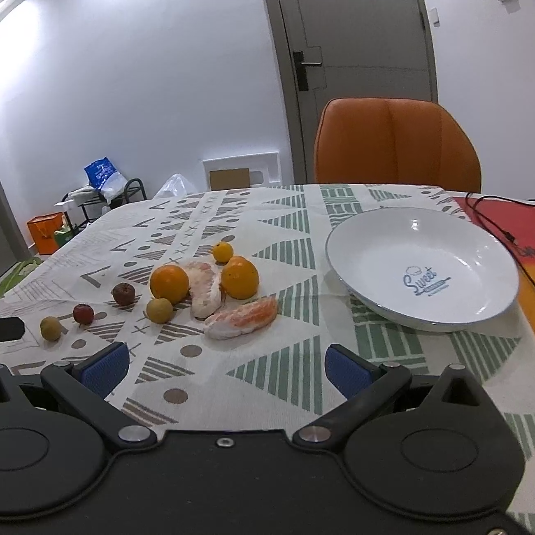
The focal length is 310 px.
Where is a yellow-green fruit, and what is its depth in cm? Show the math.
Position in the image: (160, 309)
Edges: (146, 310), (173, 310)
Apparent size = 173 - 146 = 27 px
Physical size ~ 2.7 cm
Distance from the camera = focal length * physical size / apparent size = 310 * 2.7 / 27 = 31.0 cm
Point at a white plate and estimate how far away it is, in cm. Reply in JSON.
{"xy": [427, 270], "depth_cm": 27.6}
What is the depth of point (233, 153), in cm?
173.5
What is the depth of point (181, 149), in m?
1.800
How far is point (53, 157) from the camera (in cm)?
203.3
